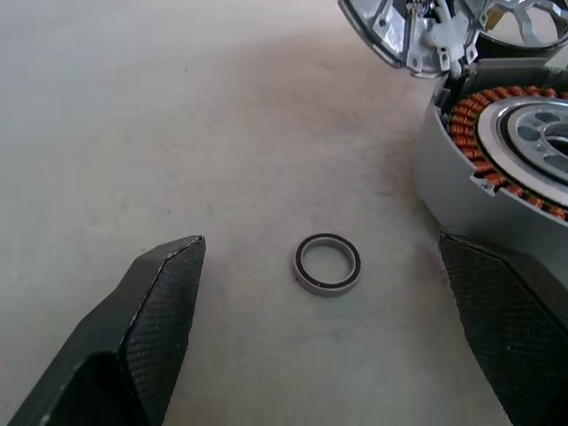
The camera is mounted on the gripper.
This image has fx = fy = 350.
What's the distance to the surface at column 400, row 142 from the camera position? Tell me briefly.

The depth is 14.7cm.

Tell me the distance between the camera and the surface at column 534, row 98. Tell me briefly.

Around 12.7cm.

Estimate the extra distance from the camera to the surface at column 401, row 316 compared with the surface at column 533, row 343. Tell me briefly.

Looks like 3.6cm.

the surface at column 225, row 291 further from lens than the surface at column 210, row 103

No.

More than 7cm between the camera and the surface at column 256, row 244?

Yes.

